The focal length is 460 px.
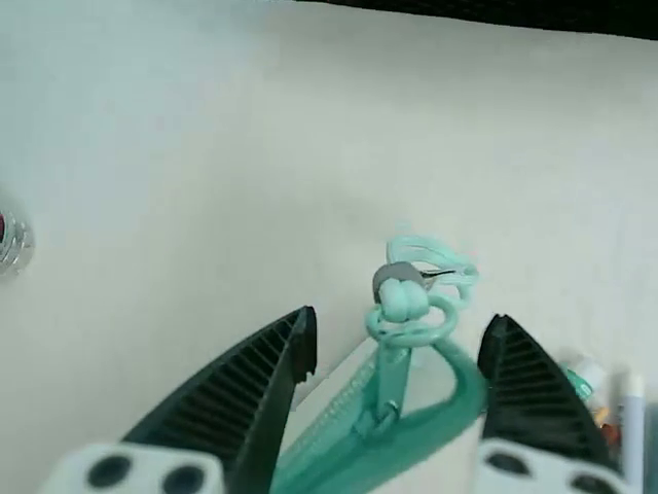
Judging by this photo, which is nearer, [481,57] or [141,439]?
[141,439]

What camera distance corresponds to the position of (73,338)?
36.1cm

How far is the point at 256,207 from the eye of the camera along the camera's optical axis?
365mm

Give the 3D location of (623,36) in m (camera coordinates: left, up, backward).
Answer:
(-0.214, 0.159, -0.348)

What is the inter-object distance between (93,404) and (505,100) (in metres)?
0.382

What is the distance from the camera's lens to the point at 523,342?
11.3cm

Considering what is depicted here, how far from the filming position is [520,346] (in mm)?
111

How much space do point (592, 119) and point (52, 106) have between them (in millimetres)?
459

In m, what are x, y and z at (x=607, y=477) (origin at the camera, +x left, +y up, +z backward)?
(-0.043, -0.036, -0.074)

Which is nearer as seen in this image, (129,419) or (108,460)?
(108,460)

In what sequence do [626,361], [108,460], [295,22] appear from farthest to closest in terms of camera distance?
[295,22]
[626,361]
[108,460]

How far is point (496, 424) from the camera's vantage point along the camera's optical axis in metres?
0.087

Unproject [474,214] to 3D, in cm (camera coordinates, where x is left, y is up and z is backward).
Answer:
(-9.7, 2.3, -33.2)

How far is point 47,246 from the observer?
38.9 centimetres

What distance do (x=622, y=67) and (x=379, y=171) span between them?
0.633ft

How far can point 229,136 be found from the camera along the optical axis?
0.388m

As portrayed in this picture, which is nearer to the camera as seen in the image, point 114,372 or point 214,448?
point 214,448

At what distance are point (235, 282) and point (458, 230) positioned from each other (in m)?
0.169

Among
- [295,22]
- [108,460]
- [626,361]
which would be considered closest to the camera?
[108,460]

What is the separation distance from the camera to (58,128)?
421mm

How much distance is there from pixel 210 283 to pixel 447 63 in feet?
0.835

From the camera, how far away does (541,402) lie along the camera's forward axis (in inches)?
3.63

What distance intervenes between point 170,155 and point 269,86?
10.2 cm
